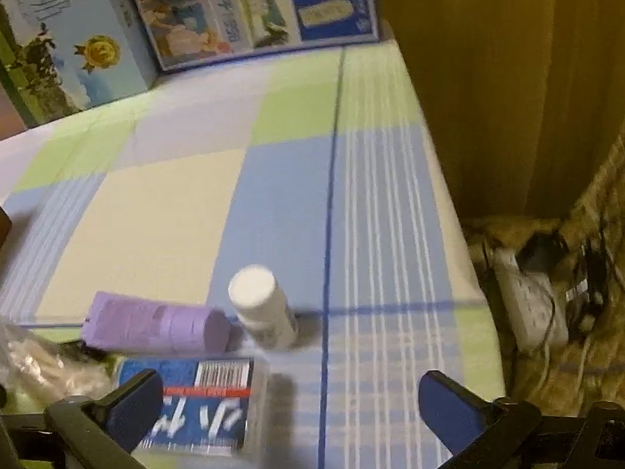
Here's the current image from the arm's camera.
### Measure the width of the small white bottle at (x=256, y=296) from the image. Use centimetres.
2.6 centimetres.

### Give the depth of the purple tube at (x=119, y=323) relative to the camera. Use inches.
10.2 inches.

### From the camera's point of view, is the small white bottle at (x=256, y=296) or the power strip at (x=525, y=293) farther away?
The power strip.

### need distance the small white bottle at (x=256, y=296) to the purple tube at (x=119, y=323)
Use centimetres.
10.1 centimetres.

